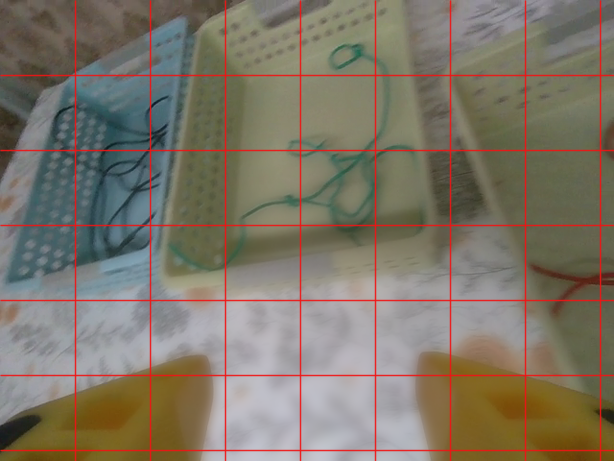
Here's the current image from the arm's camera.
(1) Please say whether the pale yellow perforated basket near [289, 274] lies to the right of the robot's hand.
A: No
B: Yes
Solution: A: No
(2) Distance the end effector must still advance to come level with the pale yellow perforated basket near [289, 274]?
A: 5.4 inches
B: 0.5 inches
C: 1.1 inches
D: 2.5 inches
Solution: A: 5.4 inches
